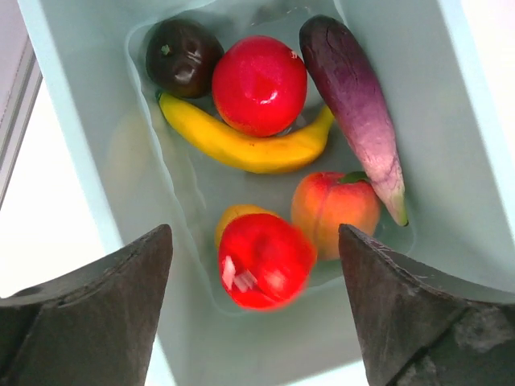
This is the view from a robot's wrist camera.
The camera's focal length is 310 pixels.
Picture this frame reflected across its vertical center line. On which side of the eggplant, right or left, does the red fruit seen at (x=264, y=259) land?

Right

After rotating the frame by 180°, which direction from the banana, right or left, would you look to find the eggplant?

Left

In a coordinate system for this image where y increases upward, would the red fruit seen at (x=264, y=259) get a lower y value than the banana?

Yes

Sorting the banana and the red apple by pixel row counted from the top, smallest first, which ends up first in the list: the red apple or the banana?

The red apple

